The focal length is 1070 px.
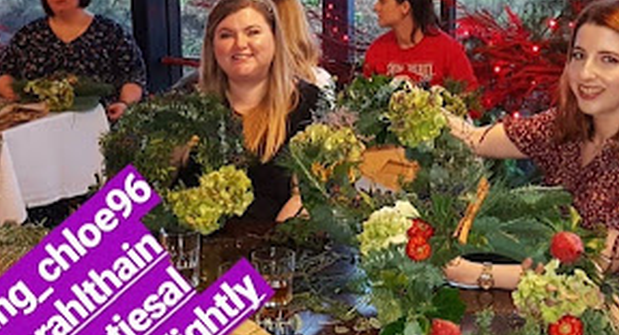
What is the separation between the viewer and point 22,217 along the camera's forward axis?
4.96 metres

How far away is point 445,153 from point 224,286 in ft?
1.89

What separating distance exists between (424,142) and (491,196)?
0.46 m

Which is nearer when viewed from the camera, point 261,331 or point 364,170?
point 261,331

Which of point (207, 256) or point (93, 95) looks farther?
point (93, 95)

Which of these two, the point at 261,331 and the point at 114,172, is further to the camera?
the point at 114,172

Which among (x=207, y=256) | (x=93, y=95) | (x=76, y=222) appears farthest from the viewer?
(x=93, y=95)

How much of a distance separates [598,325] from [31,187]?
3816 mm

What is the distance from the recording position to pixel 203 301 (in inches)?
85.3

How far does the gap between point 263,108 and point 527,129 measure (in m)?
0.79

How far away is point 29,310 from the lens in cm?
183

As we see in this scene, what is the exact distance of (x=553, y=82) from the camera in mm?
5392

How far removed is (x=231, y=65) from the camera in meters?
3.23

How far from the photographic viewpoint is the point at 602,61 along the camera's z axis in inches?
108

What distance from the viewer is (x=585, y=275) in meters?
1.78

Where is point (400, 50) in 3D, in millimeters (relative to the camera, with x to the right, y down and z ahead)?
(464, -597, 5461)

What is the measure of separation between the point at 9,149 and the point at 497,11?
299cm

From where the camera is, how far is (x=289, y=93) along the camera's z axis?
129 inches

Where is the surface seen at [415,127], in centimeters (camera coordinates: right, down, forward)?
(25, -10, 257)

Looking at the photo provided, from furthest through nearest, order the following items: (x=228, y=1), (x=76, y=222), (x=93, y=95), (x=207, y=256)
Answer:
(x=93, y=95) > (x=228, y=1) > (x=207, y=256) > (x=76, y=222)

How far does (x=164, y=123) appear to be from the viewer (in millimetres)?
2903

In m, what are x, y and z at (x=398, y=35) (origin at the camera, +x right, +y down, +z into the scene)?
(0.46, -0.68, 5.50)

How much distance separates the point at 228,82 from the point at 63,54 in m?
2.68
